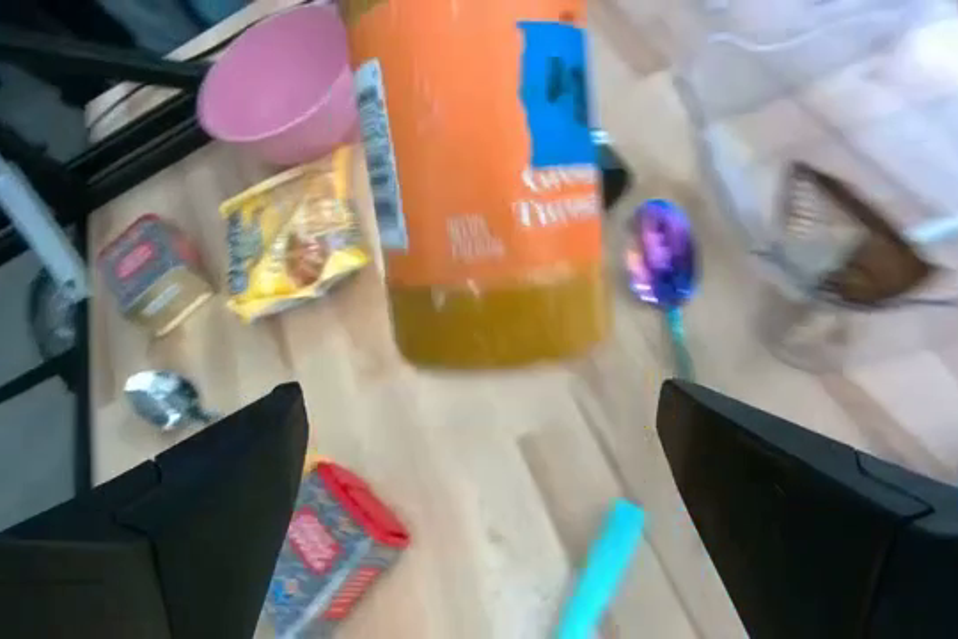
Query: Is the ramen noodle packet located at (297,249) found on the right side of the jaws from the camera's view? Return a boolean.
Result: False
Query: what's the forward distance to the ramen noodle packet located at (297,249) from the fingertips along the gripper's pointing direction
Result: 12.4 in or so.
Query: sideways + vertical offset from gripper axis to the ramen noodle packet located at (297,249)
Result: Move 4.6 in to the left and 1.9 in down.
